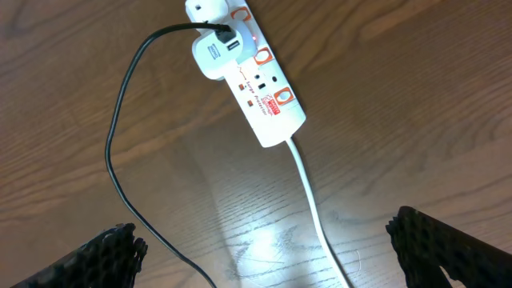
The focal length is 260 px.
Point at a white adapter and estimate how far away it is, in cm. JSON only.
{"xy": [235, 58], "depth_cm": 28.3}
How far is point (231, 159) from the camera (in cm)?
35.8
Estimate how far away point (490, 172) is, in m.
0.327
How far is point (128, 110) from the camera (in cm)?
36.3
